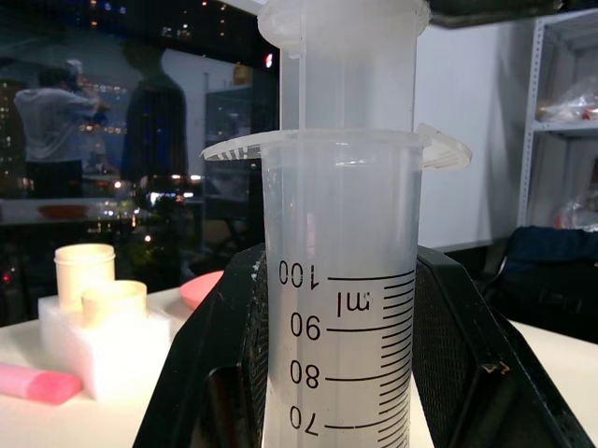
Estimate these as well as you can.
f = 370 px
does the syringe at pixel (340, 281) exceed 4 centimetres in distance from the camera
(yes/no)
Yes.
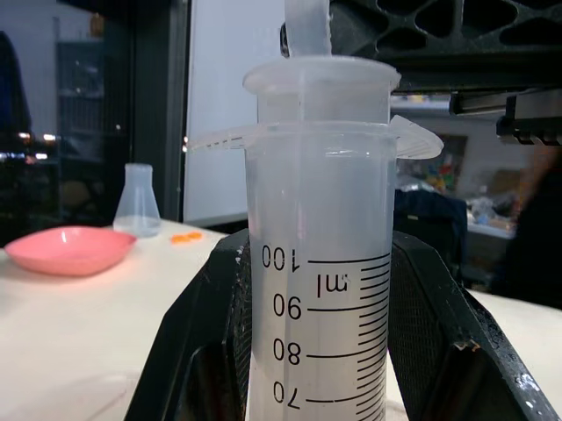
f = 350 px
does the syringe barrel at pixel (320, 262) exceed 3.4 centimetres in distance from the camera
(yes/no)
Yes.
